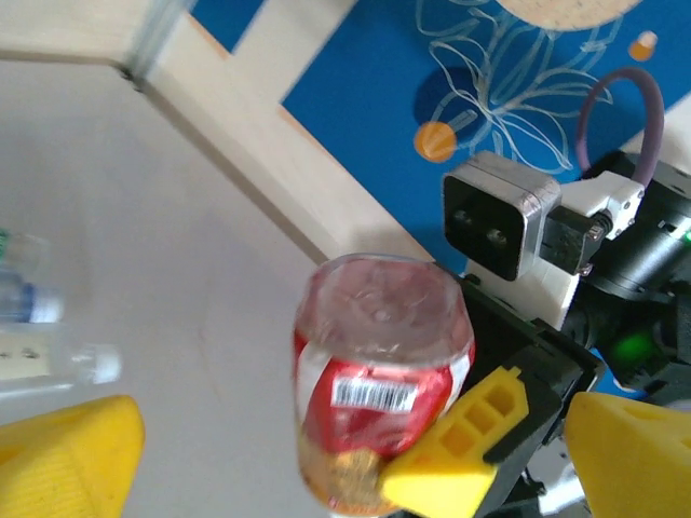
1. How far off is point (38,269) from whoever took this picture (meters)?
That's 0.382 meters.
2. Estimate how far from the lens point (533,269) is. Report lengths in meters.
Looks like 0.185 meters.
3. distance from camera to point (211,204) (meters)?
It's roughly 0.616 meters from the lens.
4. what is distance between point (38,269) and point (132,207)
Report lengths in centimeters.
My estimate is 14.5 centimeters.
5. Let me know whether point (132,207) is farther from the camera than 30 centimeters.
Yes.
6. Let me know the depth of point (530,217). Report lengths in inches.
Point (530,217) sits about 6.0 inches away.
